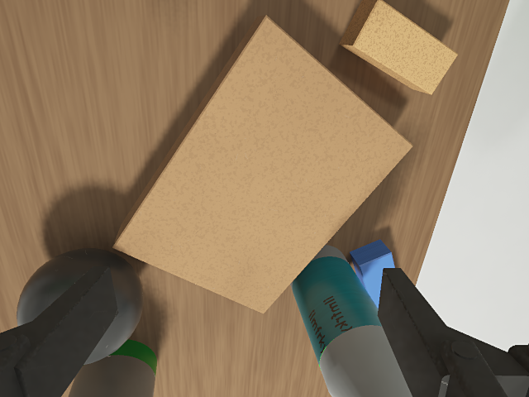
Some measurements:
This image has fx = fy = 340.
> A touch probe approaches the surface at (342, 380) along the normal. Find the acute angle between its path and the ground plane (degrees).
About 23 deg.
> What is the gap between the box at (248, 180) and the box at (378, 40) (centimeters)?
About 2 cm.
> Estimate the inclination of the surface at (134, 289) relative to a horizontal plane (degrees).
About 82 deg.
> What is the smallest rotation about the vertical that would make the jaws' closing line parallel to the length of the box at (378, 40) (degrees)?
About 28 deg.
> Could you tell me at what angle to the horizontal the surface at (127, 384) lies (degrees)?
About 90 deg.
